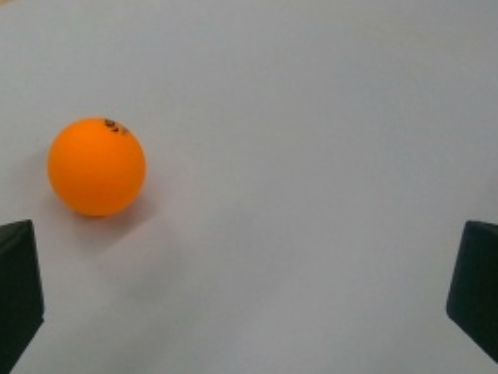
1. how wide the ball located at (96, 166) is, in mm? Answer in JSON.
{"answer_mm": 39}
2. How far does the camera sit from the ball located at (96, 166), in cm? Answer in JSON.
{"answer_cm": 16.2}
